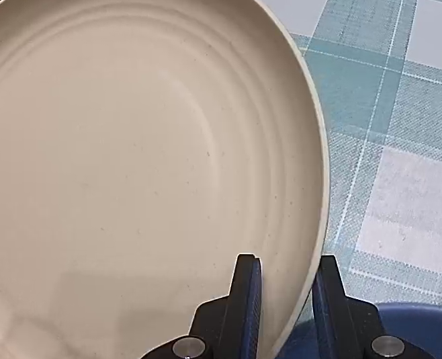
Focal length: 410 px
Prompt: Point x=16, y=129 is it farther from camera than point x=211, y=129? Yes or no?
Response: Yes

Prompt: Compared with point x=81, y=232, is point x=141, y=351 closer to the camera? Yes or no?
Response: Yes

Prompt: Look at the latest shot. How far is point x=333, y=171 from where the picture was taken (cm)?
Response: 25.7 cm

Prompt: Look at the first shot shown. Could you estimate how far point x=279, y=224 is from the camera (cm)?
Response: 13.5 cm

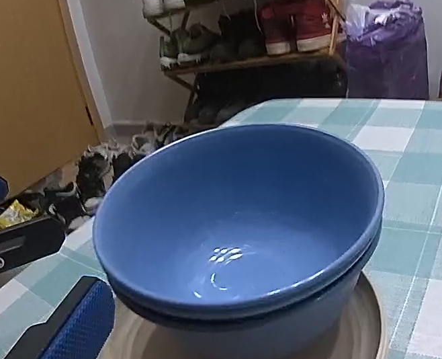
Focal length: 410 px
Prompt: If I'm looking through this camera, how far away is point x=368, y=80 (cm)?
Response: 99.2 cm

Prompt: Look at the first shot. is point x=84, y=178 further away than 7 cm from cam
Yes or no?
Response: Yes

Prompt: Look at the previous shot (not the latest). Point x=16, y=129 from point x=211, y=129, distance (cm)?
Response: 9.8 cm

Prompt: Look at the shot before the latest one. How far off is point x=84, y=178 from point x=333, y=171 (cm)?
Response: 15.7 cm

